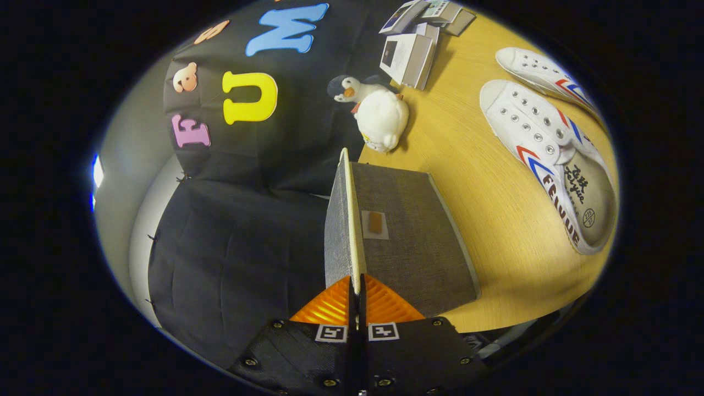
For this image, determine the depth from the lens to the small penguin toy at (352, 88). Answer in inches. 16 in
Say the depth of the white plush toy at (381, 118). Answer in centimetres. 38 cm
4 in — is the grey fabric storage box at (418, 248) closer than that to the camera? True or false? false
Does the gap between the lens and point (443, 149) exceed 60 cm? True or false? false
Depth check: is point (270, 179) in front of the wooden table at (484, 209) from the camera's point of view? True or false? false
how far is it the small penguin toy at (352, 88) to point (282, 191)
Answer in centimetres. 84 cm
